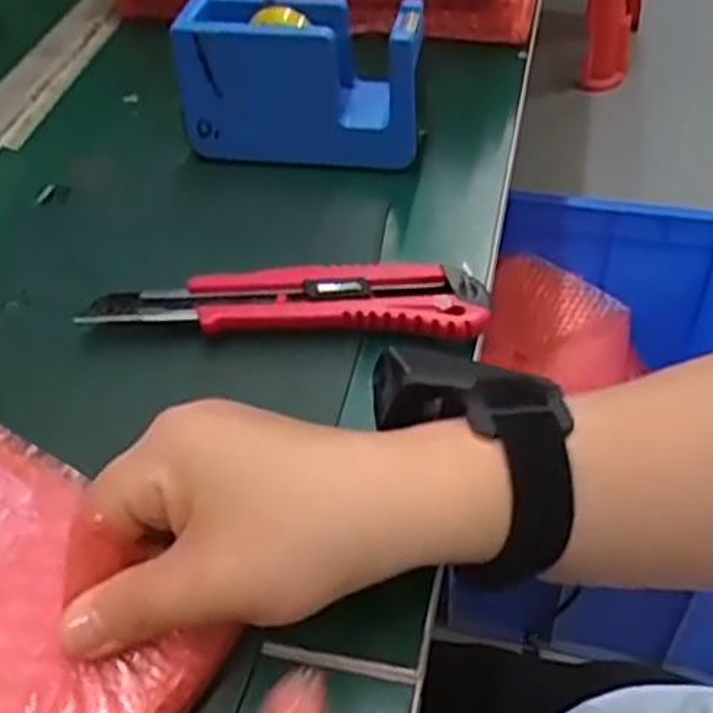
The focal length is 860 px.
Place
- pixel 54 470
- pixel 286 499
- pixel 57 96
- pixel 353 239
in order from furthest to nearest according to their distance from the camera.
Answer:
pixel 57 96, pixel 353 239, pixel 54 470, pixel 286 499

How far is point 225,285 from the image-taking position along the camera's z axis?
1.286ft

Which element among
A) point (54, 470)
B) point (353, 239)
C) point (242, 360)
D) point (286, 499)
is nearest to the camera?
point (286, 499)

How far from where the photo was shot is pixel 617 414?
0.30 meters

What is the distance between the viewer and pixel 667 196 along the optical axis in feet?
7.33

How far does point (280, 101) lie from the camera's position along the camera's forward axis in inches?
17.84

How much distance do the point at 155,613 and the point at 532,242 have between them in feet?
2.94

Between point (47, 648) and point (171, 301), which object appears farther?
point (171, 301)

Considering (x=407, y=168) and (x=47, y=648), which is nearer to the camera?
(x=47, y=648)

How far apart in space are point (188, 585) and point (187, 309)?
160mm

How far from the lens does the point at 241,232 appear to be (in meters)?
0.47

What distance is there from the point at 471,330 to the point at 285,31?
18.4 cm

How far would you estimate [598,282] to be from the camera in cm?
109.9

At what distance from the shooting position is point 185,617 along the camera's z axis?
25.4cm

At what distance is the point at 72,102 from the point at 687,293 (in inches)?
31.85

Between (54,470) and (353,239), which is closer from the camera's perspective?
(54,470)

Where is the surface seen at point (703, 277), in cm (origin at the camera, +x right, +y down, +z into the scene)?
(43.5, -9.9, 106.6)

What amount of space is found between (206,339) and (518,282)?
747 millimetres

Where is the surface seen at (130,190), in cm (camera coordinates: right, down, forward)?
(-12.6, -9.3, 47.9)

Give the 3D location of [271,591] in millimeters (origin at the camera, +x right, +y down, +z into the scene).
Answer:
(-25, 69, 254)

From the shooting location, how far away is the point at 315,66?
17.10 inches

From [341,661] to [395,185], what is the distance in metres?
0.27

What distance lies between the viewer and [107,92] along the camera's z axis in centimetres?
55.1
